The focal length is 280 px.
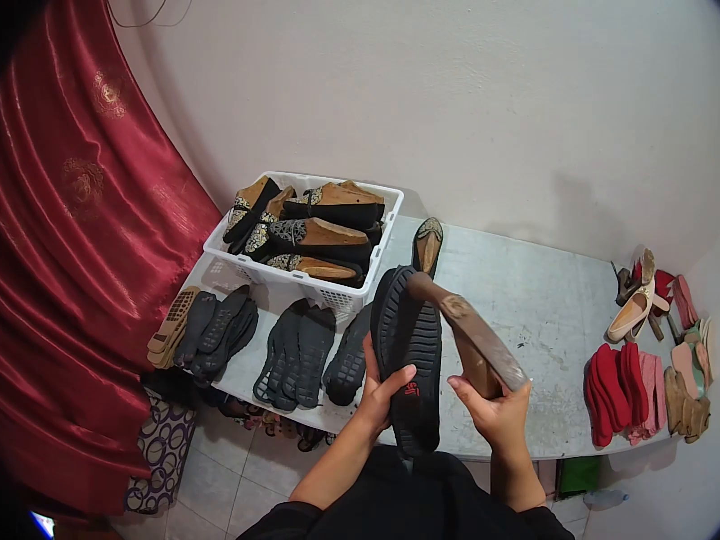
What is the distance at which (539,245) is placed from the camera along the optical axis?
79.8 cm

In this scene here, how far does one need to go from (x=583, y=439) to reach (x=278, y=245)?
93.3 centimetres

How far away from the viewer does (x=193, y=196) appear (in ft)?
2.944

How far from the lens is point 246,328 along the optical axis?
670 mm

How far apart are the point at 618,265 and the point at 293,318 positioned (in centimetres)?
113.6

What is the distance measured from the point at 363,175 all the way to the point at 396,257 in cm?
27.1

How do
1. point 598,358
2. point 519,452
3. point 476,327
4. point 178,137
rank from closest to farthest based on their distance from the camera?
point 476,327 < point 519,452 < point 598,358 < point 178,137

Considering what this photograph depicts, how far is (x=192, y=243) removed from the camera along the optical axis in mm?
888

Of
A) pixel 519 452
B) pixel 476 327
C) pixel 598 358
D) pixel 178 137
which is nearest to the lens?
pixel 476 327

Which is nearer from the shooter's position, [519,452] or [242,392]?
[519,452]

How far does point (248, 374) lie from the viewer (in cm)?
60.8

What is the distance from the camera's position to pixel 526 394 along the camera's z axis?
210 millimetres

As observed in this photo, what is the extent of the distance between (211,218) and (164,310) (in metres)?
0.402

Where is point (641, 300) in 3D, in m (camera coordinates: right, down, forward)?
(0.876, 0.100, 0.523)

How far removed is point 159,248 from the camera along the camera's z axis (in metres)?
0.766

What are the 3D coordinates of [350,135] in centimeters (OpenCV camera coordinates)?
(-3.2, -38.0, 72.0)

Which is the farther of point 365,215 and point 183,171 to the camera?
point 183,171

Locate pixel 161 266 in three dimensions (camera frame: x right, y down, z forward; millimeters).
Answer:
(-694, -11, 781)

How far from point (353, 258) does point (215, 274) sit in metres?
0.469

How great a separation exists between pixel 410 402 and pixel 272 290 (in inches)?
21.47

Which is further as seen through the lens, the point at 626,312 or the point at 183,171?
the point at 183,171

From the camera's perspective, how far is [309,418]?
54.6 centimetres

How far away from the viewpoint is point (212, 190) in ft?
3.183
